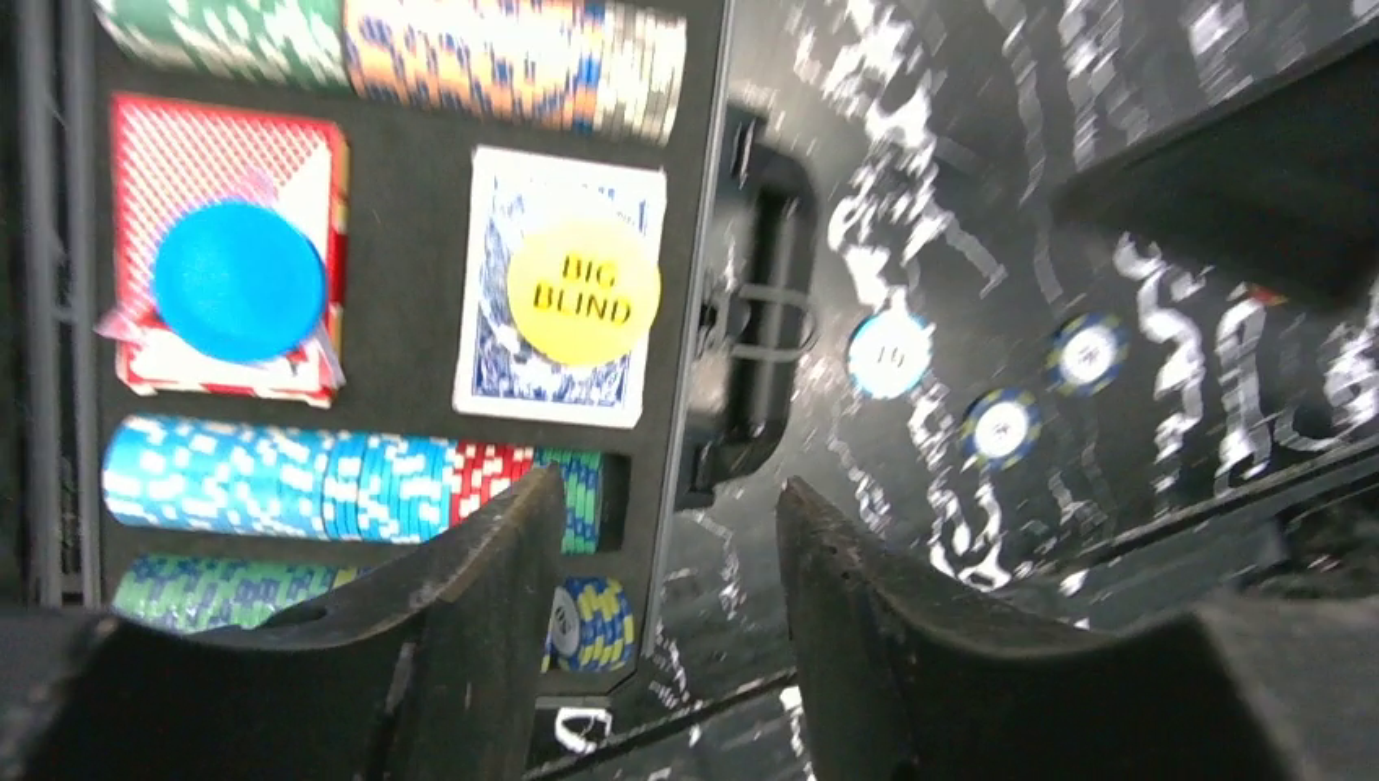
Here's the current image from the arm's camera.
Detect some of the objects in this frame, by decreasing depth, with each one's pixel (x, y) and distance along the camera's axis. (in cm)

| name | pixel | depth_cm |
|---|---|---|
| light blue poker chip | [1002, 427] | 35.0 |
| light blue poker chip | [1088, 352] | 34.9 |
| light blue poker chip | [891, 350] | 33.2 |
| blue playing card deck | [516, 197] | 23.7 |
| yellow big blind button | [581, 292] | 23.2 |
| red playing card deck | [171, 158] | 21.7 |
| blue round button | [236, 282] | 21.3 |

